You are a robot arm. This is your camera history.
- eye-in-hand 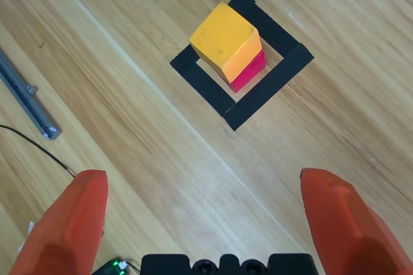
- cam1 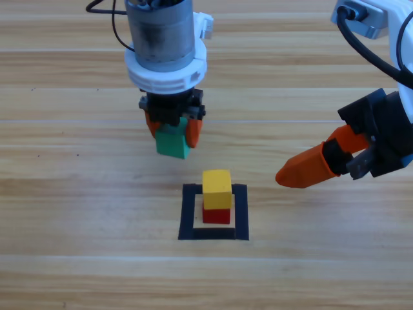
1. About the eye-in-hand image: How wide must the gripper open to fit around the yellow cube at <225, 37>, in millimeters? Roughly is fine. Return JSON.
{"estimate_mm": 50}
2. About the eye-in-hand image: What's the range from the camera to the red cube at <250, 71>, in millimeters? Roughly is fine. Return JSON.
{"estimate_mm": 307}
